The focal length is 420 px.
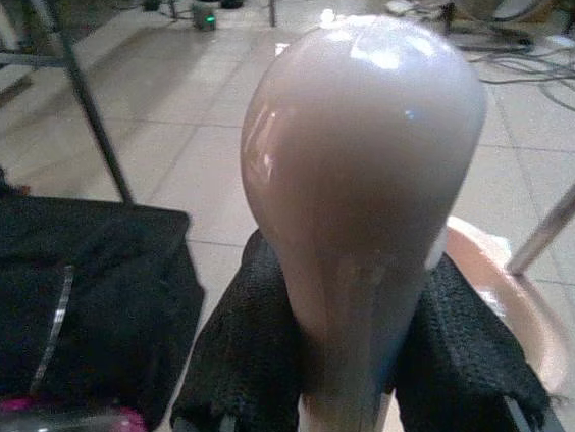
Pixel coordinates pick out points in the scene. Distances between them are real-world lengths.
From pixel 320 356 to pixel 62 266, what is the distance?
61.4 centimetres

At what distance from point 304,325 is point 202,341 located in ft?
0.06

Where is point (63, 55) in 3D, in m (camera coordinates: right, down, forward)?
(-0.408, -0.292, 0.763)

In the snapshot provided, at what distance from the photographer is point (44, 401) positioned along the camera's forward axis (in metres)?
0.52

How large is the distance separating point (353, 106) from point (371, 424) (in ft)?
0.19

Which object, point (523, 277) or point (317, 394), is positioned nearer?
point (317, 394)

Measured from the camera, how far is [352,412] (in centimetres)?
7.2

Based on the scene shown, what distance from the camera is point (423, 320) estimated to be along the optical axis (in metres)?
0.06

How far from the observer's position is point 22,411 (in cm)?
50.6

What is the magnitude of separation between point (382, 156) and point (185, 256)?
2.492 feet

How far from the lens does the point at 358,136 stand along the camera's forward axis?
0.06 meters

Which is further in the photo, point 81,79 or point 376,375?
point 81,79

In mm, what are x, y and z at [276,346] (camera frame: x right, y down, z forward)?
(-2, 20, 64)

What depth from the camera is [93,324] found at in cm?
54.8

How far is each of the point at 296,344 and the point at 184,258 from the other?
74.3 centimetres

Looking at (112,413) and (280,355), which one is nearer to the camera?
(280,355)

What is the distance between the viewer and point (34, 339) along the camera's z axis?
523 mm

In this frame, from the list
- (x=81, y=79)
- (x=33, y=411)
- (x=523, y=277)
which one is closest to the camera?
(x=523, y=277)

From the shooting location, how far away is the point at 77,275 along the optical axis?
58.9 cm

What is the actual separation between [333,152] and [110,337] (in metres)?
0.57

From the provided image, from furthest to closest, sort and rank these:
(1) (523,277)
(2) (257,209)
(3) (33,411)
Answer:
(3) (33,411), (1) (523,277), (2) (257,209)

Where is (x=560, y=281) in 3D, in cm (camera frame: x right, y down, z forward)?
(61.2, 14.7, 90.4)

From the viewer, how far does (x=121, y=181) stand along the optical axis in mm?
975
